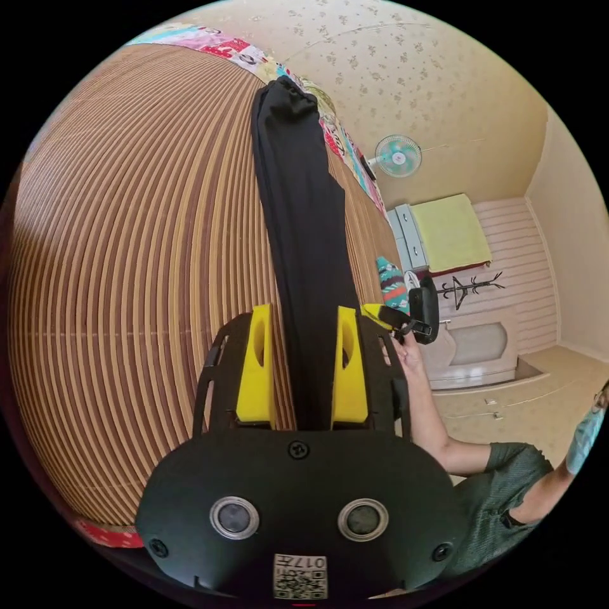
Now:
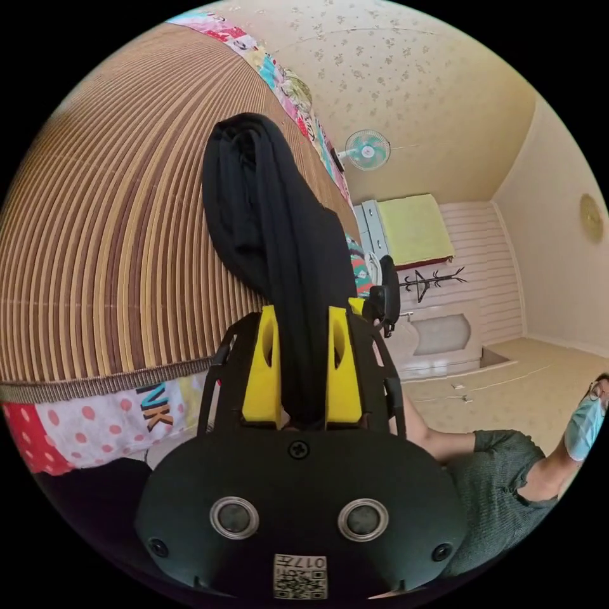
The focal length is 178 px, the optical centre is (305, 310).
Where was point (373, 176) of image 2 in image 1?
[405, 179]
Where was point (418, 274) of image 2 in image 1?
[455, 280]
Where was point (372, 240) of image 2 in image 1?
[408, 247]
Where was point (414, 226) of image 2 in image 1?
[450, 229]
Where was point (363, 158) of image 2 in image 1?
[395, 166]
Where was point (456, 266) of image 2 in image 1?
[493, 271]
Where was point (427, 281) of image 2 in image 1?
[465, 288]
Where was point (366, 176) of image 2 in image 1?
[401, 183]
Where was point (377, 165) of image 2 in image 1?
[410, 171]
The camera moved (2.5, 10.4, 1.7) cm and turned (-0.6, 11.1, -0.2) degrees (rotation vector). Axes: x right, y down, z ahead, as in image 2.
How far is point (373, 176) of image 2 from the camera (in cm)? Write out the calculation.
Same point in image 1: (405, 179)
Lens distortion: too large to triangulate
Depth by eye ≈ 175.5 cm
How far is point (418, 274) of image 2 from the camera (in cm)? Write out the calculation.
Same point in image 1: (455, 280)
Lens distortion: too large to triangulate
Depth by eye ≈ 234.4 cm
